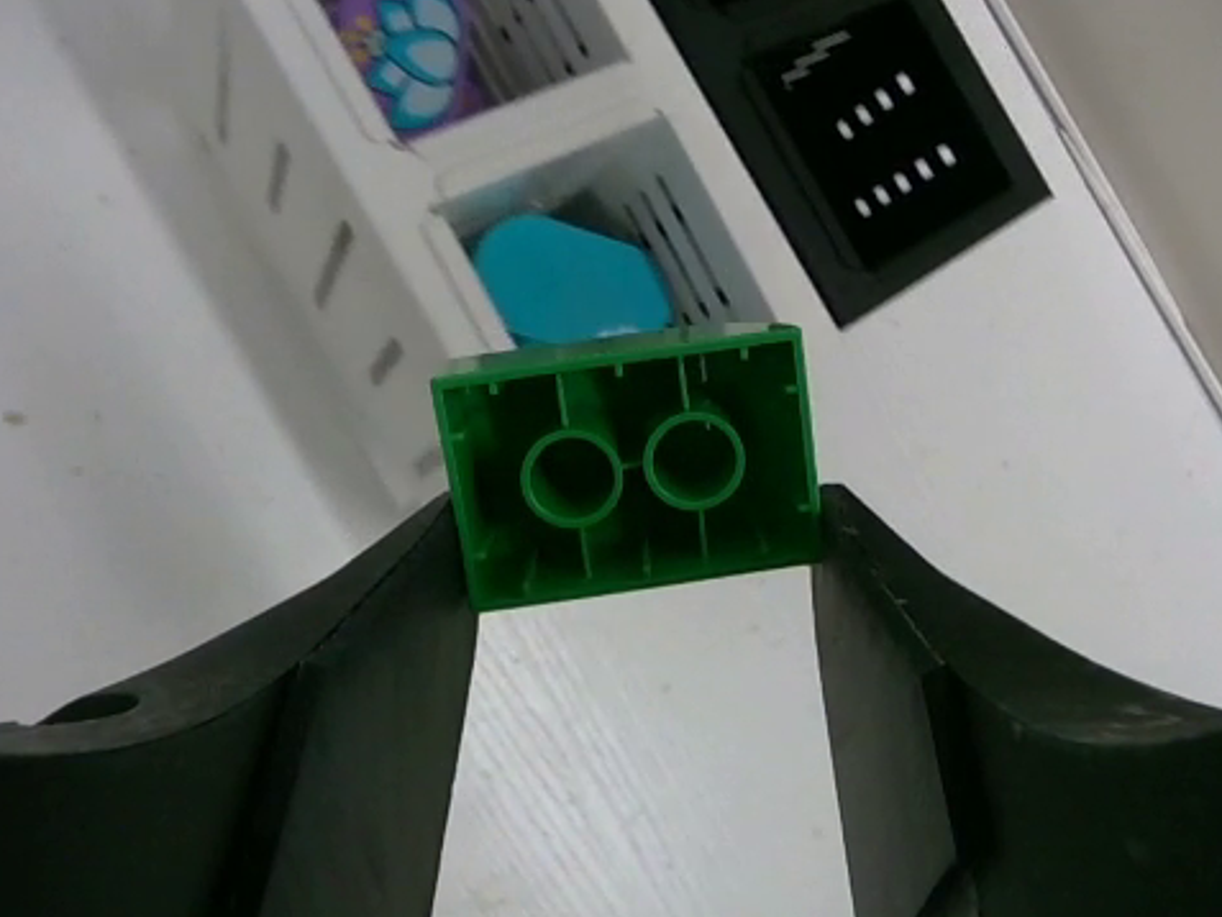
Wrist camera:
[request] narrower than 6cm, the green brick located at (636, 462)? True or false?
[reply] true
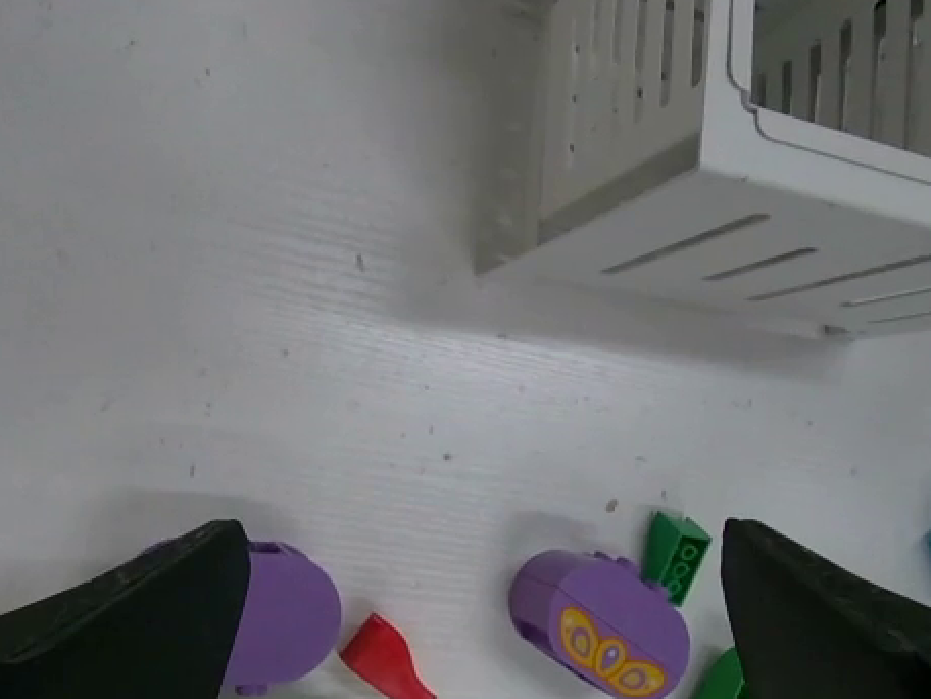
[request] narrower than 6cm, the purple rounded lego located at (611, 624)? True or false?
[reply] true
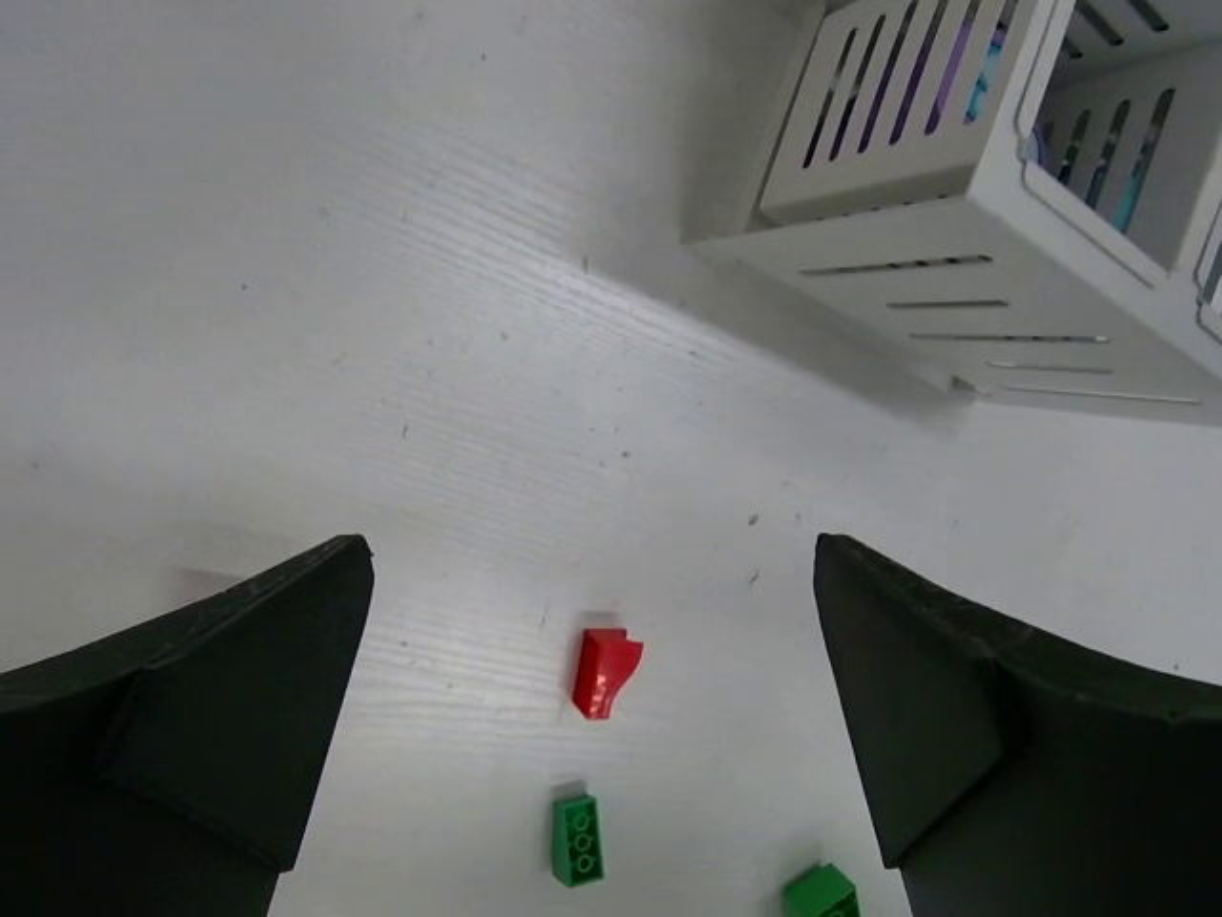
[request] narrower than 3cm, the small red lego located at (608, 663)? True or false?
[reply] true
